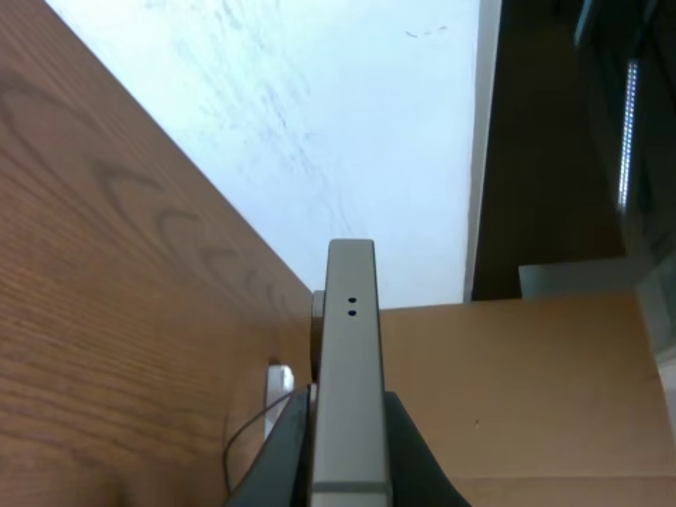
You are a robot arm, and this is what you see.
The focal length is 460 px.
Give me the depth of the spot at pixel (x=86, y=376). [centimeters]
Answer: 39.7
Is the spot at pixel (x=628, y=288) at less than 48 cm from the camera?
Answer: no
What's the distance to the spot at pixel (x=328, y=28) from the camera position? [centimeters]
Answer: 40.9
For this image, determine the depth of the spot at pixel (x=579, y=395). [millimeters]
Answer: 1016
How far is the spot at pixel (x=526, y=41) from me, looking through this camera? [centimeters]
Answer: 139.4
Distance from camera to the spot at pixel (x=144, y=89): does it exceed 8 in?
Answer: yes
